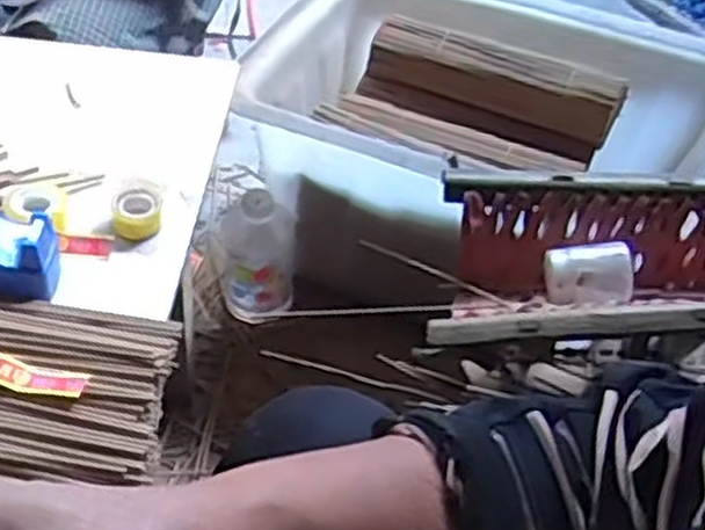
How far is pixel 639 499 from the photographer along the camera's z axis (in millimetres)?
332

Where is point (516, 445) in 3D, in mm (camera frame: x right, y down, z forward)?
(62, 71, 359)

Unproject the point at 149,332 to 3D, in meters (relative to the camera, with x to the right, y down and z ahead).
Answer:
(-0.135, 0.044, 0.573)

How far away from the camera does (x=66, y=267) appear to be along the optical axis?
642 millimetres

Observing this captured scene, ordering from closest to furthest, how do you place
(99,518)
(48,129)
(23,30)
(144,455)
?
(99,518)
(144,455)
(48,129)
(23,30)

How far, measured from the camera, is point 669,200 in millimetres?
874

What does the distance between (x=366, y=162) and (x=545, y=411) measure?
654 mm

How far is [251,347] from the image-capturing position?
113.4 cm

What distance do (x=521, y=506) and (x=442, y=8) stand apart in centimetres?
102.5

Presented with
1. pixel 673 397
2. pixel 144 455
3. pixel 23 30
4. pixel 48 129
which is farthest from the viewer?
pixel 23 30

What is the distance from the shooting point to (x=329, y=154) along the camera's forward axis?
1023 mm

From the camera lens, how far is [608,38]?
122.3 centimetres

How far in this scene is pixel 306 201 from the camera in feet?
3.692

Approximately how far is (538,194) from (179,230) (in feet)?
1.189

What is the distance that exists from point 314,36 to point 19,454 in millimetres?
820

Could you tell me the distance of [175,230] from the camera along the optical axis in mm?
688

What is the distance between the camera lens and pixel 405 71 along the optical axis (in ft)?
3.950

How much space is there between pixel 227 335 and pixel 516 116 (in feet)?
1.495

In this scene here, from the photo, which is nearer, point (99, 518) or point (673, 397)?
point (99, 518)

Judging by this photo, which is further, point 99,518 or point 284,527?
point 284,527

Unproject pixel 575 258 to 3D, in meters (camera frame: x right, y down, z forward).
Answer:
(0.194, -0.005, 0.847)

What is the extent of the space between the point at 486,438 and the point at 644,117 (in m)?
0.905

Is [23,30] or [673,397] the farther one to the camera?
[23,30]
